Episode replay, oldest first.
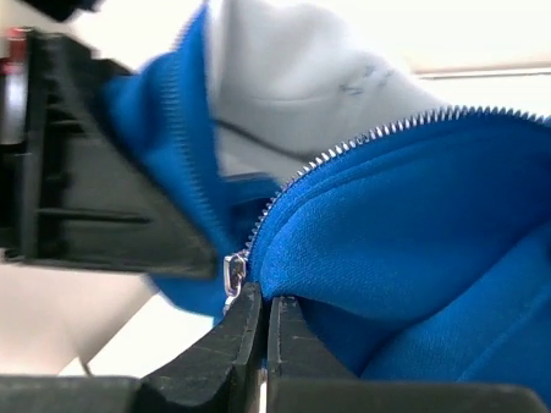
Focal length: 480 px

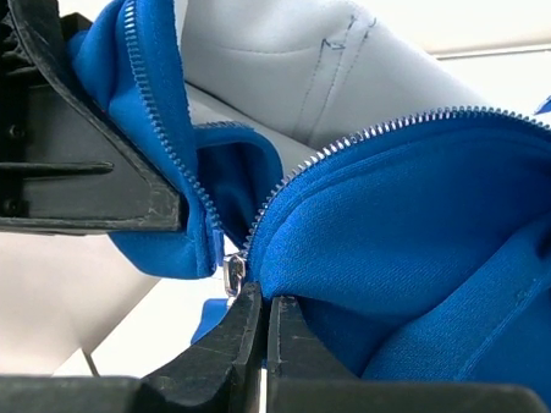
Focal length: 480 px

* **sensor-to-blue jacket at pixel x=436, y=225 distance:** 15.2 cm
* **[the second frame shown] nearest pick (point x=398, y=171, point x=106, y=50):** point x=398, y=171
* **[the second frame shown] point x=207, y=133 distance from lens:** 17.8 cm
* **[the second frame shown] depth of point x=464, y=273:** 15.1 cm
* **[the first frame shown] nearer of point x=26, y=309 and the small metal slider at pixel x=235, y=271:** the small metal slider at pixel x=235, y=271
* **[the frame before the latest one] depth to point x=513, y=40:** 66.4 cm
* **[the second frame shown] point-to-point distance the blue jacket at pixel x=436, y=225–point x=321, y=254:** 4.3 cm
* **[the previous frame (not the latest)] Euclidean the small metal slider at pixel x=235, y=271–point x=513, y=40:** 67.2 cm
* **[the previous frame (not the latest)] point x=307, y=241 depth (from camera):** 13.5 cm
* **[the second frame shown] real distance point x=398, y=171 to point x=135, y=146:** 9.6 cm
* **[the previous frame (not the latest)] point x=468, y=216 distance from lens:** 15.4 cm
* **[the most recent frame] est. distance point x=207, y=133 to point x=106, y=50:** 5.0 cm
